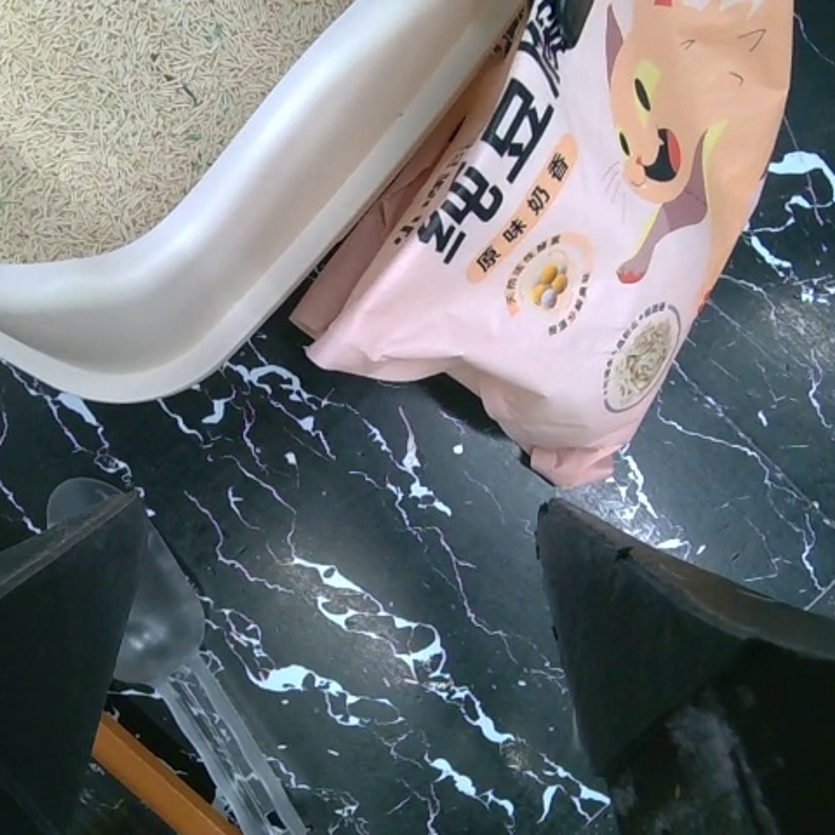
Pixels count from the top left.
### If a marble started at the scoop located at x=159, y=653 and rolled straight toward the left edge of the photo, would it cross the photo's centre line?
no

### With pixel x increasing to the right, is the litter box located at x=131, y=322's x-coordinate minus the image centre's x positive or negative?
negative

